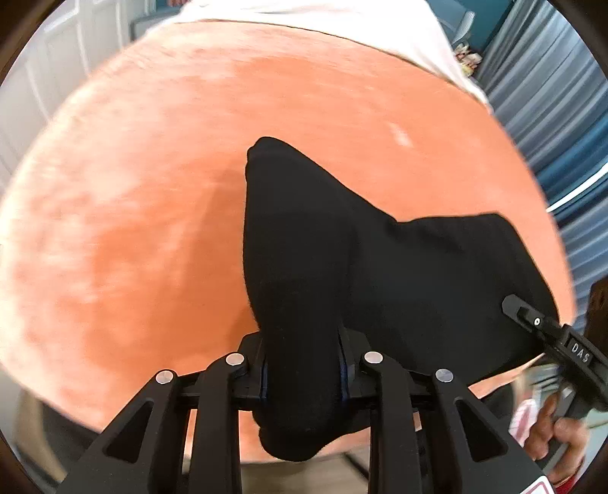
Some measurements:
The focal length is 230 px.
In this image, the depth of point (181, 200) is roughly 22 centimetres.
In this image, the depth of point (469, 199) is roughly 36 centimetres.
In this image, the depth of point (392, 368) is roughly 7 centimetres.
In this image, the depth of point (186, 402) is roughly 6 centimetres.
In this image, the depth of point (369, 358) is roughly 8 centimetres.
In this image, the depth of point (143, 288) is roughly 18 centimetres.
